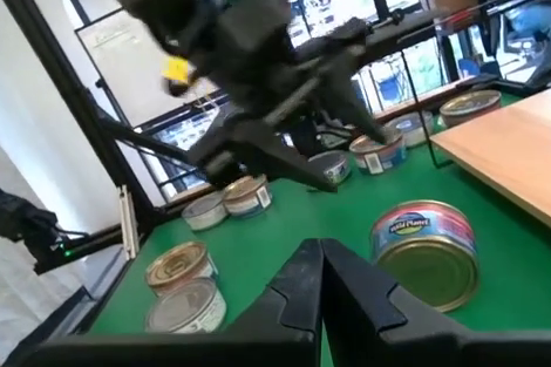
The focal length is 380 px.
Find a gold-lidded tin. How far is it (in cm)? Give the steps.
Position in the image: (183, 264)
Edges: (145, 278), (210, 257)
Size in pixels = √((210 - 145)² + (278 - 257)²) = 68 px
True size ≈ 8.4 cm
Depth = focal length × true size / size in pixels = 380 × 8.4 / 68 = 46.9 cm
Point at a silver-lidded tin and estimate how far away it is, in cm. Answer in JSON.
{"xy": [189, 312], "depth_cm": 39.0}
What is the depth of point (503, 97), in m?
0.654
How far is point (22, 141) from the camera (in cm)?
241.1
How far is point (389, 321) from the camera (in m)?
0.061
